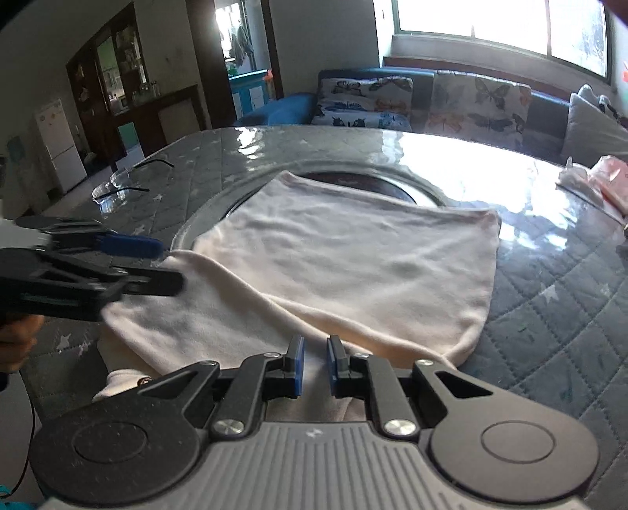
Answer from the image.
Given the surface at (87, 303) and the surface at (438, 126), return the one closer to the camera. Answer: In the depth comparison of the surface at (87, 303) and the surface at (438, 126), the closer one is the surface at (87, 303).
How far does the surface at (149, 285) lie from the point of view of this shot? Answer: Along the camera's viewing axis, the surface at (149, 285) is 15.9 centimeters out.
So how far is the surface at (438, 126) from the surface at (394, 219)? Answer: The surface at (394, 219) lies at a distance from the surface at (438, 126) of about 154.6 centimeters.
